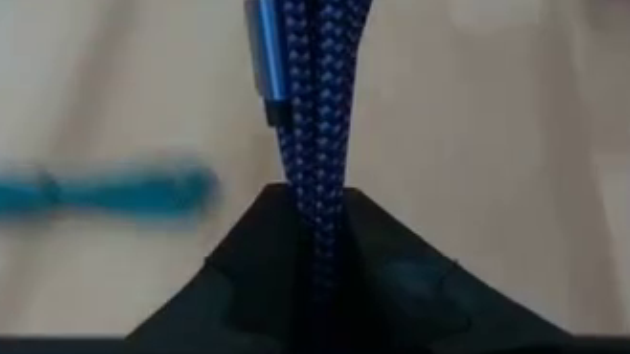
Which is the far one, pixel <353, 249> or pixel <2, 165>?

pixel <2, 165>

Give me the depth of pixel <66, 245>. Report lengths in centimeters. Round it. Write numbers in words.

thirty centimetres

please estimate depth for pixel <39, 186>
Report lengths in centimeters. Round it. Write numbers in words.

thirty-one centimetres

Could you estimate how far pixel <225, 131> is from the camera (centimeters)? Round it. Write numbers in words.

thirty-one centimetres

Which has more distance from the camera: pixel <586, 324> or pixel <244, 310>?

pixel <586, 324>

